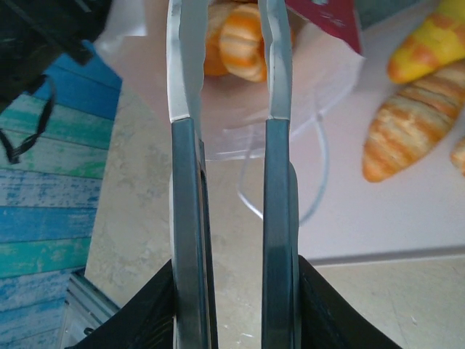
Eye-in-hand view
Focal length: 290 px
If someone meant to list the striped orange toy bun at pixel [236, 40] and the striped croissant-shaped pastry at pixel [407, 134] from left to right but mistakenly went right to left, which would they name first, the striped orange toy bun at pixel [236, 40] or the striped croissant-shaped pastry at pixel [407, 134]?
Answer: The striped croissant-shaped pastry.
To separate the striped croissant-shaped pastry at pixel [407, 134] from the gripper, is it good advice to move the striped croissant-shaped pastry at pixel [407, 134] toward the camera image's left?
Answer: No.
